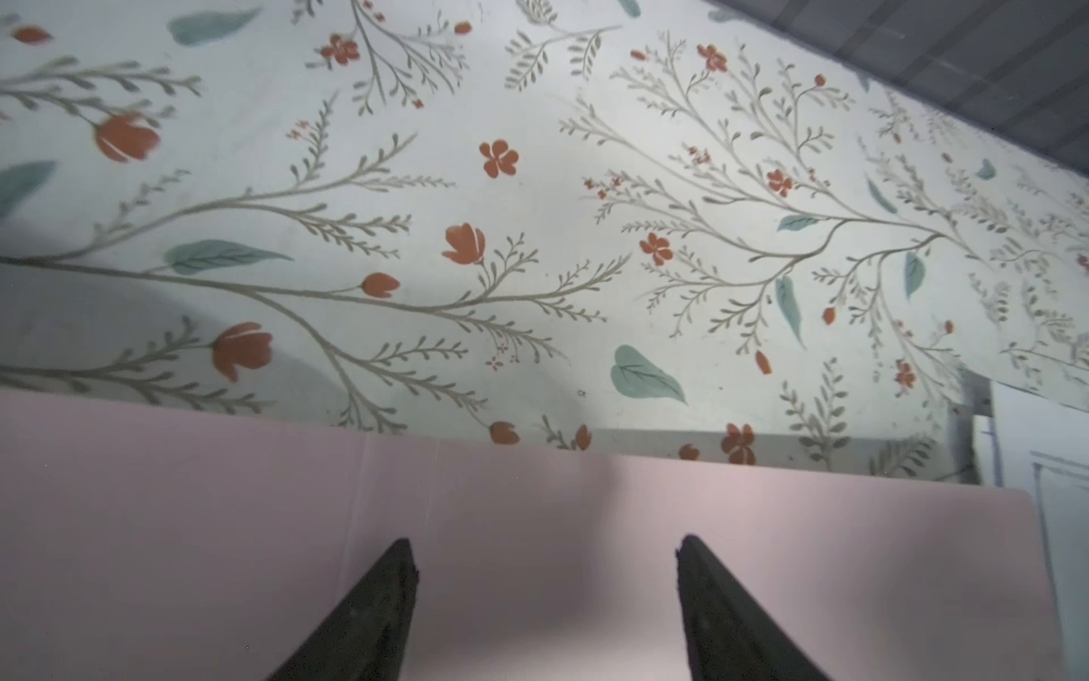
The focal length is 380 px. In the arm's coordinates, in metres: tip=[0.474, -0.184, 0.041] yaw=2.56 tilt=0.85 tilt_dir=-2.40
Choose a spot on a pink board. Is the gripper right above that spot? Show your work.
Pink board: at (190, 533)
Where the gripper would land: (520, 549)
Offset right in the picture: about -0.085 m
Offset up in the picture: about 0.007 m
Picture right, in the arm's axes = (cos(yaw), sin(yaw)) = (cos(2.56), sin(2.56)) = (-0.836, 0.549)
Picture up, in the arm's axes = (-sin(yaw), cos(yaw)) = (-0.549, -0.836)
Move = offset right * picture right + offset up * picture up = -0.085 * (-0.836, 0.549) + 0.007 * (-0.549, -0.836) = (0.067, -0.053) m
Goal = tip + move = (0.474, -0.184) + (0.067, -0.053) = (0.541, -0.237) m
Length of the move = sqrt(0.067^2 + (-0.053)^2) = 0.085 m
Lined up (within 0.02 m)? 0.085 >= 0.02, so no
